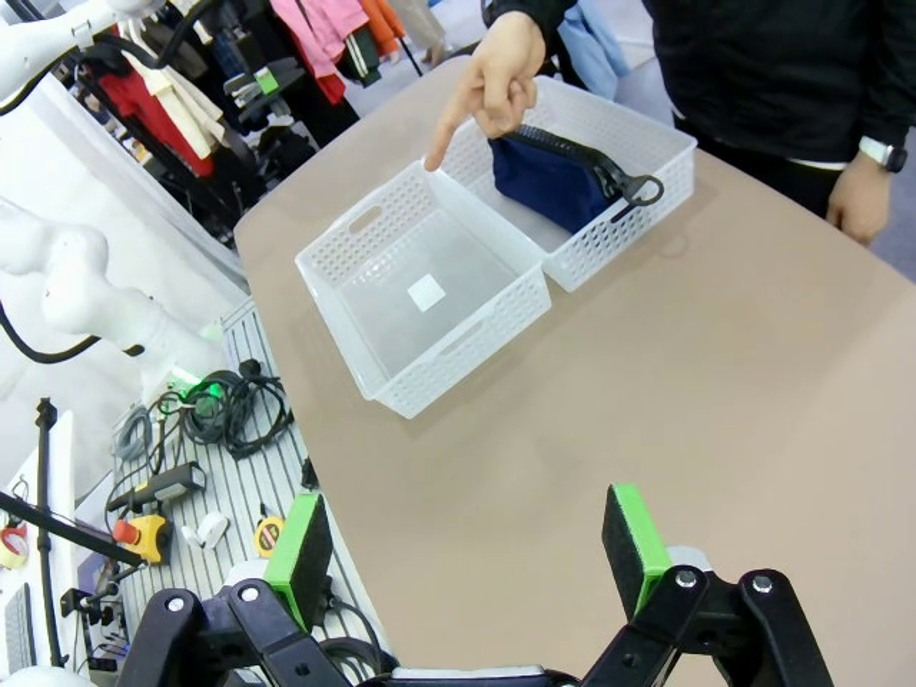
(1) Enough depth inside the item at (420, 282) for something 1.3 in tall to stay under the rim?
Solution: yes
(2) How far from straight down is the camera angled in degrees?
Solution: approximately 42°
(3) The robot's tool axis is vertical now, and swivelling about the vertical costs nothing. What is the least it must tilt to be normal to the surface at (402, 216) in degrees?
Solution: approximately 79°
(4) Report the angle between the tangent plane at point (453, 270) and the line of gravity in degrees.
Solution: approximately 90°
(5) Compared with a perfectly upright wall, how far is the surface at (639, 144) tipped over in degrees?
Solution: approximately 11°
